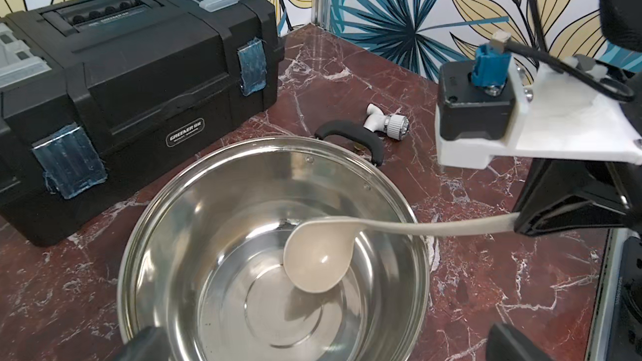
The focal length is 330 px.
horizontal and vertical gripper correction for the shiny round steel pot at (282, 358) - 4 centimeters to the left; 24 centimeters down
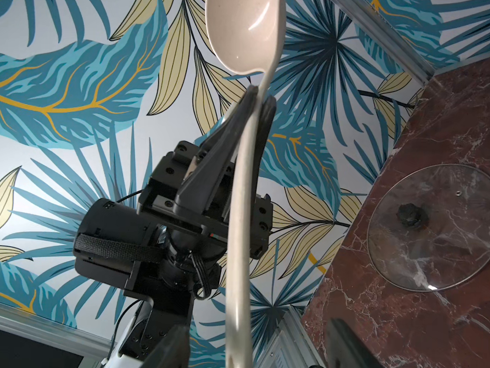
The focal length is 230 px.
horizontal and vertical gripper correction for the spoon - 1 centimeter to the left; 13 centimeters up
